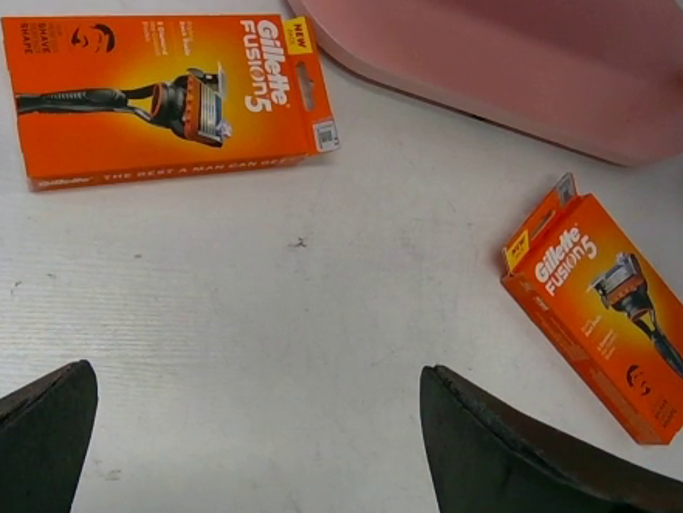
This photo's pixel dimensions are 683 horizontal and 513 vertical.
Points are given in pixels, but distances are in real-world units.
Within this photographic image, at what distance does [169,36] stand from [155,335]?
185mm

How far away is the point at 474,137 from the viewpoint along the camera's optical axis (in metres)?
0.489

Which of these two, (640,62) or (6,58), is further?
(640,62)

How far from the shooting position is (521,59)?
488mm

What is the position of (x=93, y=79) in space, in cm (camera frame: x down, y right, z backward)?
(-10.4, -14.5, -35.2)

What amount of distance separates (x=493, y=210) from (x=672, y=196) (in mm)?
193

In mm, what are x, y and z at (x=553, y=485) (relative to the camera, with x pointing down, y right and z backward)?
(30, 28, -80)

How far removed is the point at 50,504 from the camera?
0.370 feet

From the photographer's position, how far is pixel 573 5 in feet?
1.719

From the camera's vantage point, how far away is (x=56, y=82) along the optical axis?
34.2 cm

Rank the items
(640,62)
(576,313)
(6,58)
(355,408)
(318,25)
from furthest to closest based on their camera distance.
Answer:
1. (640,62)
2. (576,313)
3. (318,25)
4. (355,408)
5. (6,58)

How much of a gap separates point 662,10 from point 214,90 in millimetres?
411

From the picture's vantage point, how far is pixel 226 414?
0.361m

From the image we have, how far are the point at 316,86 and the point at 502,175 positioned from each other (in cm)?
16.8

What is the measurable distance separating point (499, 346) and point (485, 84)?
0.192 m

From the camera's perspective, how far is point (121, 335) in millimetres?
347

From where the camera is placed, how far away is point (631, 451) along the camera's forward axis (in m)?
0.479

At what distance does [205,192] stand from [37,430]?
0.293 meters

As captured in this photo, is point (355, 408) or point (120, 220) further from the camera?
point (355, 408)

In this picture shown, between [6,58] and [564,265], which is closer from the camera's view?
[6,58]

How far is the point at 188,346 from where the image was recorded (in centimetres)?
36.1

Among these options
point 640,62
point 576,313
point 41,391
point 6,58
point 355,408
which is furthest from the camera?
point 640,62

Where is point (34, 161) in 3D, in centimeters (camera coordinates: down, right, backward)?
(-5.3, -17.0, -32.7)
